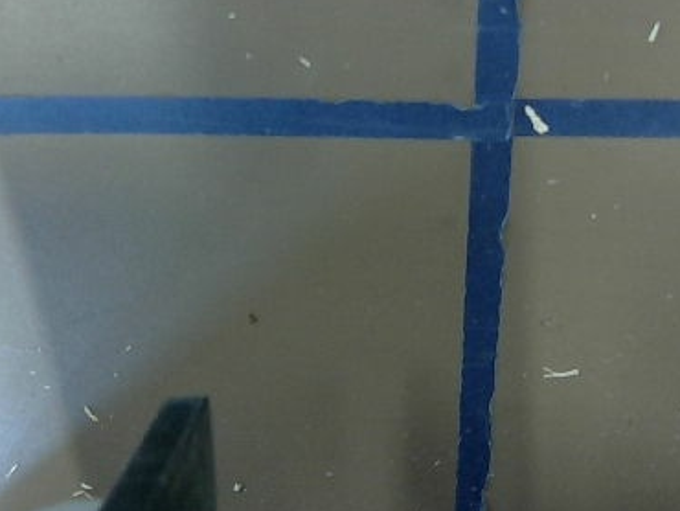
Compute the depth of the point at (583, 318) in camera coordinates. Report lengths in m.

0.228 m.

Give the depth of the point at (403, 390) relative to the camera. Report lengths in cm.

24.9 cm.

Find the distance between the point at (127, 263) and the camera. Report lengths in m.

0.233 m.

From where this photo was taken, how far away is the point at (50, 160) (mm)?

218 mm.

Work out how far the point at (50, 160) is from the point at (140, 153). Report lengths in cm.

2.3 cm.

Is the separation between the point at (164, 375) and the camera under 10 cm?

No.

